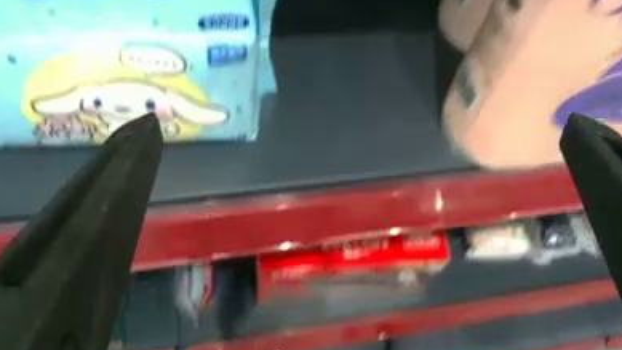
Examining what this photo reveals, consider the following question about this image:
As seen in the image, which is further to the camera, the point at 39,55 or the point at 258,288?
the point at 258,288

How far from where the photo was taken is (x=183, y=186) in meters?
0.336

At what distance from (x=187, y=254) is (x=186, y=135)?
0.256ft

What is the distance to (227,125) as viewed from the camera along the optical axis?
33.0cm

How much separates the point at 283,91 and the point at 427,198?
12.8cm

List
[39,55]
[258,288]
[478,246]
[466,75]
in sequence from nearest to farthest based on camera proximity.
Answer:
[39,55]
[466,75]
[258,288]
[478,246]

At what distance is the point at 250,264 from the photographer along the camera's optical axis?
73.3 centimetres

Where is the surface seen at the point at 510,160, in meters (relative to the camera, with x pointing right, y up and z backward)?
(0.138, 0.010, -0.356)

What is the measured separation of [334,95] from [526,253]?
522mm

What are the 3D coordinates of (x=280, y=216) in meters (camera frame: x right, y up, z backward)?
(-0.019, -0.027, -0.341)

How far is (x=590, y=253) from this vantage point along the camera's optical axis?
2.640 ft

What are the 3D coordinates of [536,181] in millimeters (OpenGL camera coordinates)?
(162, -4, -372)

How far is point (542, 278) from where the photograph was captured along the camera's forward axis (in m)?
0.783

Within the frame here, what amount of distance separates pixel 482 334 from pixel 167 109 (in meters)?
1.017

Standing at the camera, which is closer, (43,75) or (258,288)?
(43,75)

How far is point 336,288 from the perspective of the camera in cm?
69.0

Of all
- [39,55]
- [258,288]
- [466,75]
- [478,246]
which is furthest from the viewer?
[478,246]

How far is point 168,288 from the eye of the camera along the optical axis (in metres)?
0.708

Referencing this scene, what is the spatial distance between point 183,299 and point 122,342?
0.417 ft

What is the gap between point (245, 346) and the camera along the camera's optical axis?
692 mm

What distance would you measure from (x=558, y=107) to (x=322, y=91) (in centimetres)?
16.2

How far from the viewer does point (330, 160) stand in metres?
0.356
